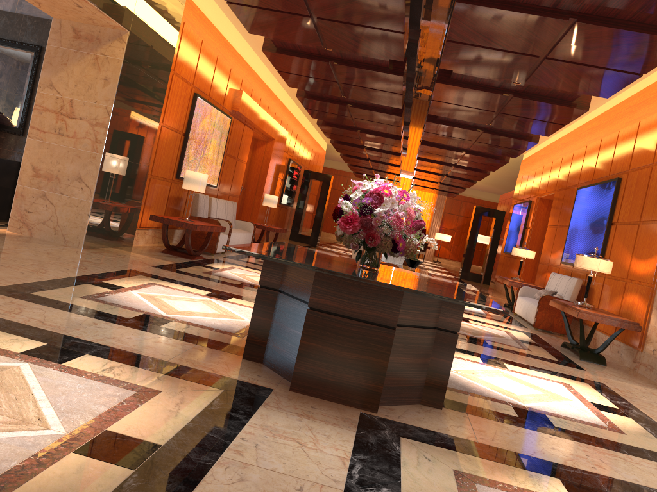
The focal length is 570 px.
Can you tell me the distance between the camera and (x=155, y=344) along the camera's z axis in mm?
3605

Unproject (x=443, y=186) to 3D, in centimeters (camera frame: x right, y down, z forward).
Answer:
(467, -148, 2305)

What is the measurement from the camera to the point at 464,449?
2.95m

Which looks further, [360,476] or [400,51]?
[400,51]

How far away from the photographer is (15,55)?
8273 mm

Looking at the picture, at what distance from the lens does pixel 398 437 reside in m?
2.91

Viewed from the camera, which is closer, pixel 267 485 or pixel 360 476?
pixel 267 485

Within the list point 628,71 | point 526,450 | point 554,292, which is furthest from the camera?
point 554,292

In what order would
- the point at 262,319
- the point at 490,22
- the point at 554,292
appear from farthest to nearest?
the point at 554,292
the point at 490,22
the point at 262,319

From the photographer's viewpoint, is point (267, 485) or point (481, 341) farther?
point (481, 341)

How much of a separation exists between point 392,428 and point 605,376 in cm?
409

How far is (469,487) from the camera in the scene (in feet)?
8.16

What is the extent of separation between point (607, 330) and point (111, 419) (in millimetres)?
7395

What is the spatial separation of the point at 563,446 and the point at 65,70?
267 inches

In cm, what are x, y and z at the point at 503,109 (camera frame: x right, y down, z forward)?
(274, -179, 889)

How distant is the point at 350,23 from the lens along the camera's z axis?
21.7 feet

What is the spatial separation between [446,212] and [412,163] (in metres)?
6.33

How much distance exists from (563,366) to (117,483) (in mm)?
5403

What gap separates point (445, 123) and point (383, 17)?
5186 mm

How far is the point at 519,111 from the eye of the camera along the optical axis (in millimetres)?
8801

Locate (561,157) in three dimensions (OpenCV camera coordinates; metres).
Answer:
(5.13, -1.44, 12.50)

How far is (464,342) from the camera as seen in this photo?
248 inches

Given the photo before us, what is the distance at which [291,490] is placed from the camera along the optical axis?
6.95 ft
